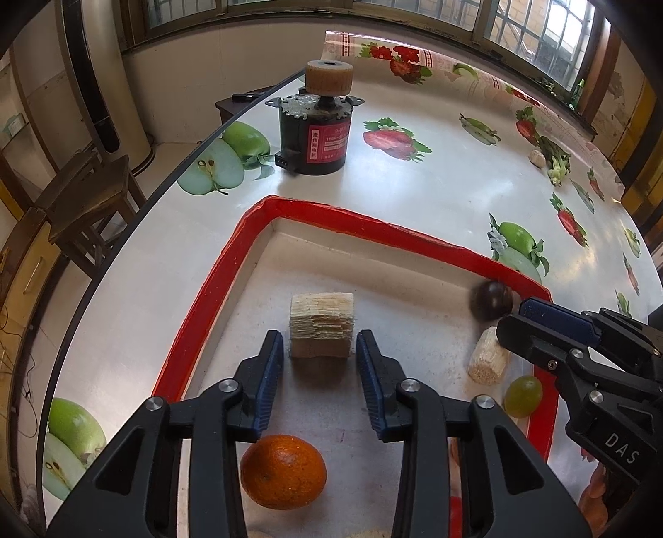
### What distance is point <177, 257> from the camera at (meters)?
0.14 meters.

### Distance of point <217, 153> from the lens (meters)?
0.18 meters.

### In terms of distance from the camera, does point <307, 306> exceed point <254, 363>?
Yes.

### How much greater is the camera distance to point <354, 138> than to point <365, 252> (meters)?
0.08 meters.

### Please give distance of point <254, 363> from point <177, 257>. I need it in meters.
0.09 meters.

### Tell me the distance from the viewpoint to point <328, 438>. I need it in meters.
0.10 meters.

